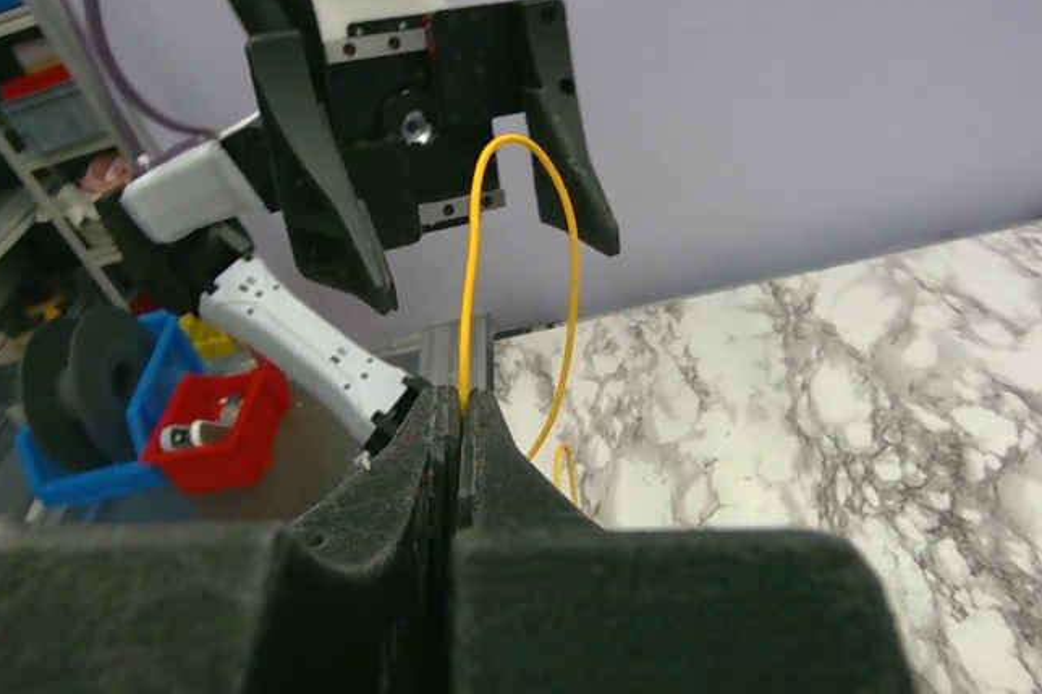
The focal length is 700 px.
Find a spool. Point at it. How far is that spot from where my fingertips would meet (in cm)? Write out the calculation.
Where the fingertips would meet: pixel (466, 399), depth: about 14.9 cm
Spool: pixel (89, 353), depth: about 79.9 cm
Forward = object depth - fingertip depth = 79.9 - 14.9 = 65.0 cm
Right of the fingertips: about -45.4 cm
Down from the fingertips: about 3.1 cm
Total distance = sqrt(forward^2 + right^2 + down^2) = sqrt(65.0^2 + (-45.4)^2 + 3.1^2) = 79.3 cm
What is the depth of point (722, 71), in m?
0.743
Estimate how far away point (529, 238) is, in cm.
86.7
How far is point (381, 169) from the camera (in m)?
0.313
